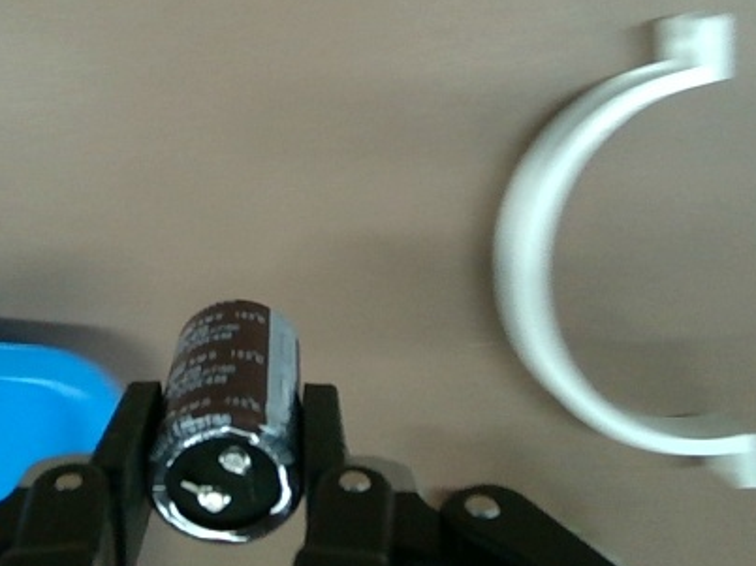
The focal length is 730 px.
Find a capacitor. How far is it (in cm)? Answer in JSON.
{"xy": [226, 414], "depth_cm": 12.9}
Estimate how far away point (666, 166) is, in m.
0.308
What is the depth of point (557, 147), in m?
0.285
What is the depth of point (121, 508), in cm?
12.4
